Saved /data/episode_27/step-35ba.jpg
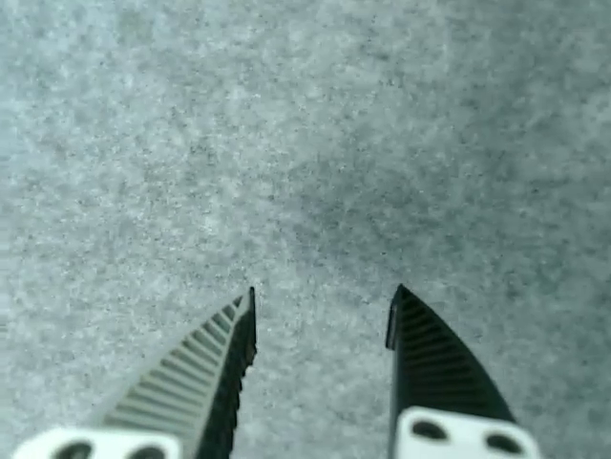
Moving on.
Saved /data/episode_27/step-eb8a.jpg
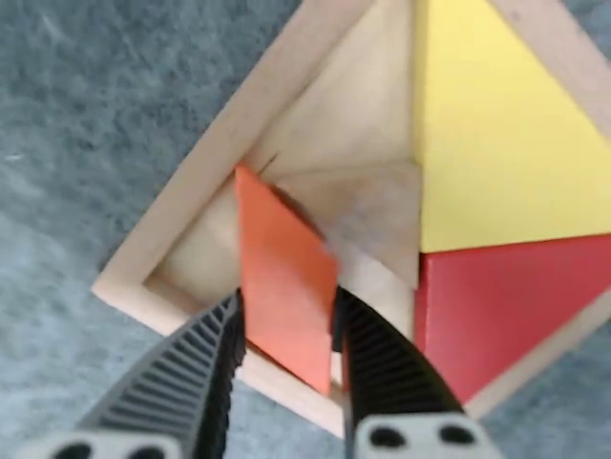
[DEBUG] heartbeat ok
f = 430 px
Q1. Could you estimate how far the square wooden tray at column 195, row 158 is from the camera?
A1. 95 millimetres.

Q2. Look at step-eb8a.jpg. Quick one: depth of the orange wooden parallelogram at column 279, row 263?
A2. 107 millimetres.

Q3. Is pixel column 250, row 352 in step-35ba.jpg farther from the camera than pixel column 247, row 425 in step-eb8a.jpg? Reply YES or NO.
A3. NO.

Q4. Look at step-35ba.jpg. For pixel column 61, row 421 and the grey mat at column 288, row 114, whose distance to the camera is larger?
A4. Pixel column 61, row 421.

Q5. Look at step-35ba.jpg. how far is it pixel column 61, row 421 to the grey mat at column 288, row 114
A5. 137 millimetres.

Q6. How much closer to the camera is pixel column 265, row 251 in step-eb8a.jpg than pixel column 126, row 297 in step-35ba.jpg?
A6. 45 millimetres.

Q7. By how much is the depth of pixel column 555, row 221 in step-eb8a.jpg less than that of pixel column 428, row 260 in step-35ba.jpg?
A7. 31 millimetres.

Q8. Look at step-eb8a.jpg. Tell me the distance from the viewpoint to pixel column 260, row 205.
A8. 100 millimetres.

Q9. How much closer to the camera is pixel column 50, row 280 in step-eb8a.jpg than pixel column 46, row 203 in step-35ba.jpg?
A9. 38 millimetres.

